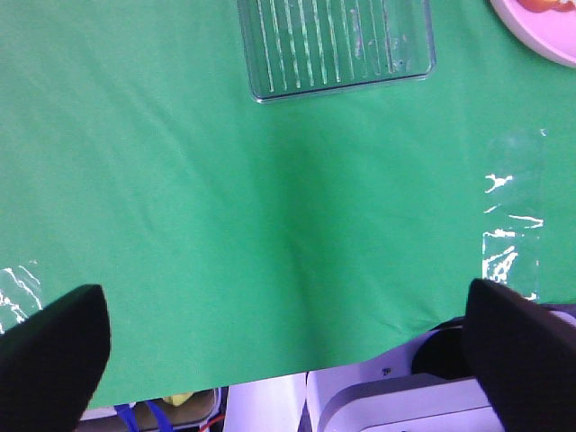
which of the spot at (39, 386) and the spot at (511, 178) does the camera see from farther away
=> spot at (511, 178)
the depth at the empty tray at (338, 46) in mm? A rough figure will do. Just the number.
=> 364
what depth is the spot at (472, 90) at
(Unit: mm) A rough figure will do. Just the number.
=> 373
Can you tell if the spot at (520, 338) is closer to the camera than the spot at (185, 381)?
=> Yes.
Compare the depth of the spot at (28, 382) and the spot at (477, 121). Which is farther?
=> spot at (477, 121)
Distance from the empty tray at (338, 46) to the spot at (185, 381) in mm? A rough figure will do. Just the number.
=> 304
